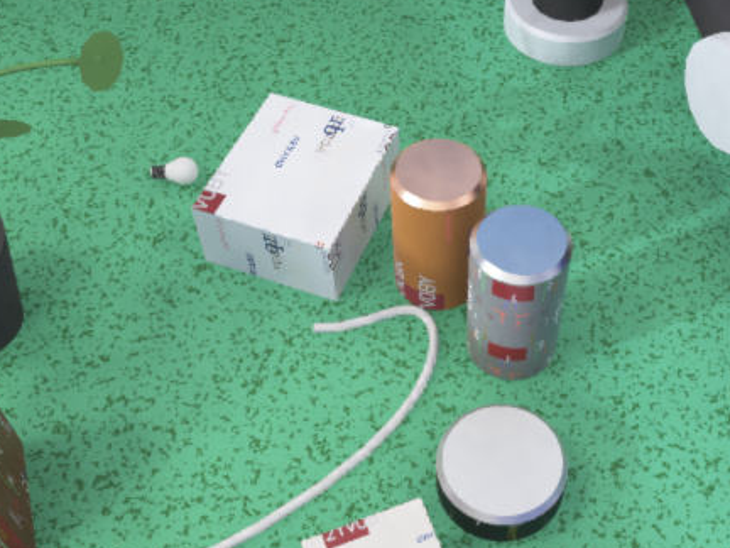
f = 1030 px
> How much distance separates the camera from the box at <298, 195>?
0.761 metres.
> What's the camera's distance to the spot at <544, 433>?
0.662 metres.
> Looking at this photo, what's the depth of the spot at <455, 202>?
0.673 metres.
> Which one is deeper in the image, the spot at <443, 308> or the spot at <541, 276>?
The spot at <443, 308>.
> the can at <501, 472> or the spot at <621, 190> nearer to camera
The can at <501, 472>.
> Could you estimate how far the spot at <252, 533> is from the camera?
0.667 metres.
